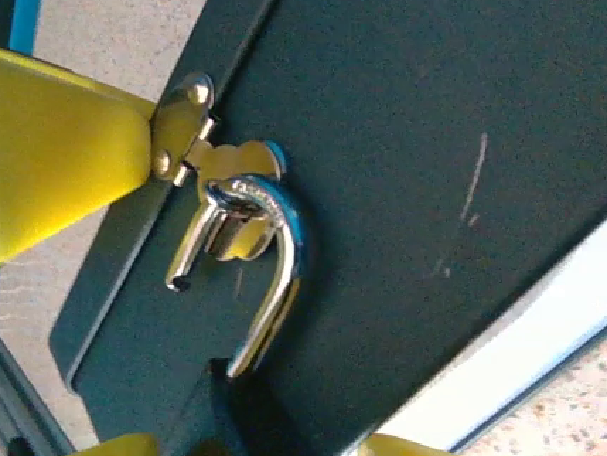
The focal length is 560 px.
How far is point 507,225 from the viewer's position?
0.217 feet

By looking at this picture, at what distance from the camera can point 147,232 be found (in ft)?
0.369

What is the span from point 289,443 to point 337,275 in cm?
2.6

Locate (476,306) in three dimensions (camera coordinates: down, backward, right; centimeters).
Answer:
(1.0, -6.9, 2.1)

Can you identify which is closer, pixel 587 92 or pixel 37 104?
pixel 587 92

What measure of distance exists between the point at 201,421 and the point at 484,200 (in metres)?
0.051

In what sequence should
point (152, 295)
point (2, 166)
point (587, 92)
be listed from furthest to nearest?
1. point (152, 295)
2. point (2, 166)
3. point (587, 92)

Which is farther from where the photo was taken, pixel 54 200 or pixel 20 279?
pixel 20 279

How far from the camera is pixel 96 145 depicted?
98mm

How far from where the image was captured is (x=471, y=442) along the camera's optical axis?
0.198 metres

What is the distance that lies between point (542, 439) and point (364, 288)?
0.138m

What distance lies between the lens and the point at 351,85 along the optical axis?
81mm

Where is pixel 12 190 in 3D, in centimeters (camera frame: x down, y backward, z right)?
(-0.6, -8.6, -4.7)

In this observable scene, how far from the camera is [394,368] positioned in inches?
3.00

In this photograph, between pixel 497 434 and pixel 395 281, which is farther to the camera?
pixel 497 434

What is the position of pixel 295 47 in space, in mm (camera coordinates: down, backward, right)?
(-28, -88, -1)

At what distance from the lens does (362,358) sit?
3.11 inches

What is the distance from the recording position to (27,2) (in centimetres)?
54.0

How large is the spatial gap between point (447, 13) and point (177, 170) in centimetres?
5.4

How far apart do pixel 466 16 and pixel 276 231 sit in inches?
1.49

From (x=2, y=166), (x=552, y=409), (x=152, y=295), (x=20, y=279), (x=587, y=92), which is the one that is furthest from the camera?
(x=20, y=279)

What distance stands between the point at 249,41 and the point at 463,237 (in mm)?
50

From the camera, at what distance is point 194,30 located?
10.3 cm
